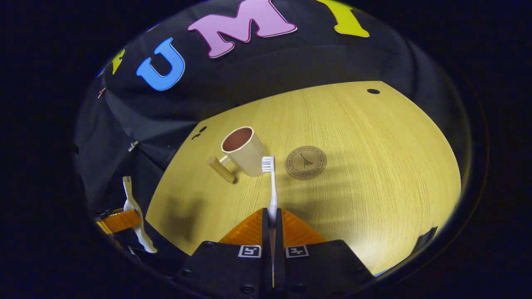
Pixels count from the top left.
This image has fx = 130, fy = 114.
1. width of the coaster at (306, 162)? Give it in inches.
Just about 4 inches.
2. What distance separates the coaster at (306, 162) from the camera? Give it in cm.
It's roughly 29 centimetres from the lens.
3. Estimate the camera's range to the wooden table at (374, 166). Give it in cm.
I'd estimate 20 centimetres.
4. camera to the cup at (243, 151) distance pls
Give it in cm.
26 centimetres, roughly.
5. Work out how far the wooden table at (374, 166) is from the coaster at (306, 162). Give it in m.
Roughly 0.15 metres in a straight line.
